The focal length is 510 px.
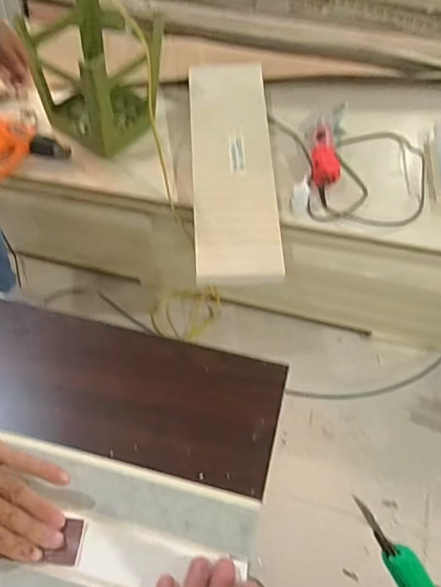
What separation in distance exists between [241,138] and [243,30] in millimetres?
985

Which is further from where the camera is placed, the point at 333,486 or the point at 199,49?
the point at 199,49

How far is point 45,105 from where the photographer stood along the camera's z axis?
1.617 metres

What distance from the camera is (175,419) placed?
1.566ft

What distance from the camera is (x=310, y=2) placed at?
7.412 ft

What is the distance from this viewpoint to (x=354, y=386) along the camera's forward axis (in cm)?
160.1

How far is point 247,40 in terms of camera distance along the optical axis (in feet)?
7.707

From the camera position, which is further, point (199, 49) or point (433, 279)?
point (199, 49)

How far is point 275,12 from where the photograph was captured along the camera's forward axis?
231.0 centimetres

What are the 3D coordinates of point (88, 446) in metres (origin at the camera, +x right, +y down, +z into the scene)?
(-0.125, 0.145, 0.448)

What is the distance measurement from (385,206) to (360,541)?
94.9cm

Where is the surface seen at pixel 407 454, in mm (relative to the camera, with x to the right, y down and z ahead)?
(545, 484, 1489)

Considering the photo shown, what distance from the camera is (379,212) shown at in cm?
157.8

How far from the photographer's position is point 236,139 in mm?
1577

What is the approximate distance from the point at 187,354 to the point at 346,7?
2.144 meters

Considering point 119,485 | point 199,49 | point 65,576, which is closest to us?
point 65,576

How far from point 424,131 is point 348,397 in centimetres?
82.2

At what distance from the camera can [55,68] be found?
5.453ft

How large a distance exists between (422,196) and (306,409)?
0.686 metres

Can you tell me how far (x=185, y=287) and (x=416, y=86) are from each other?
1029mm

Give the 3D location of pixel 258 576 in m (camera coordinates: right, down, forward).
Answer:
(0.103, 0.762, 1.263)

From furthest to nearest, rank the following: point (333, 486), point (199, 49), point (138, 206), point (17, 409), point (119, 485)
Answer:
point (199, 49)
point (138, 206)
point (333, 486)
point (17, 409)
point (119, 485)
